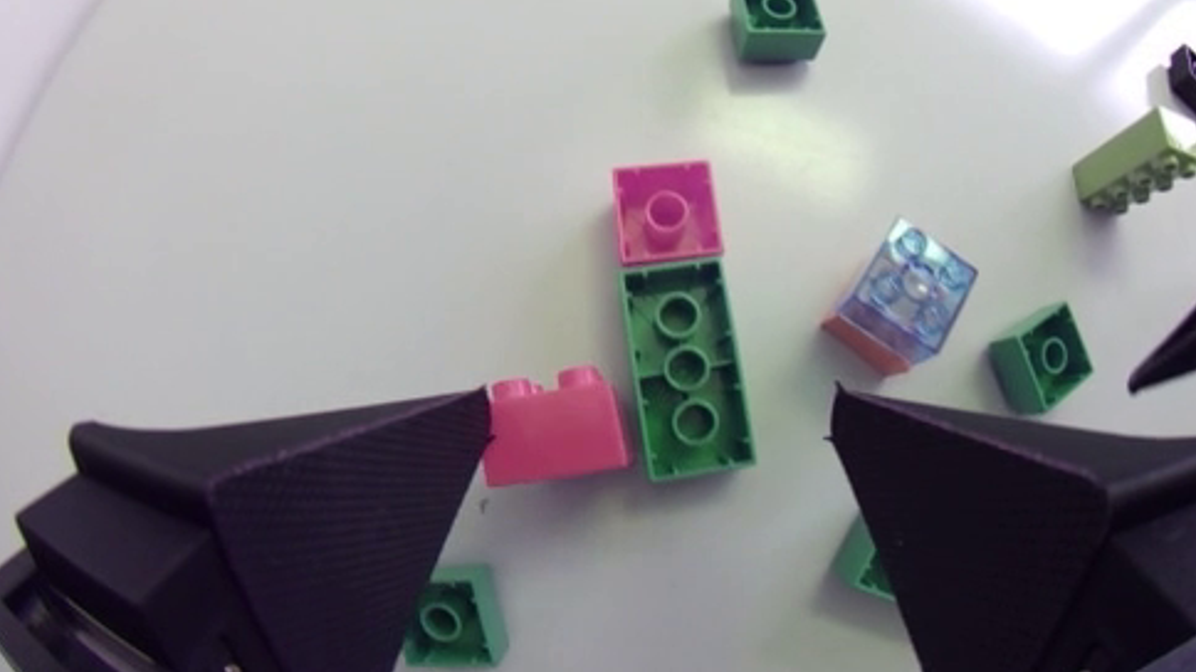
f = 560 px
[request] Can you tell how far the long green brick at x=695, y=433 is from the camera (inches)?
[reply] 6.2 inches
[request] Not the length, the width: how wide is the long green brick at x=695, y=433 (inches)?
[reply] 1.2 inches
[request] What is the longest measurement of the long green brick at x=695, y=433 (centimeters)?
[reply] 6.3 centimeters
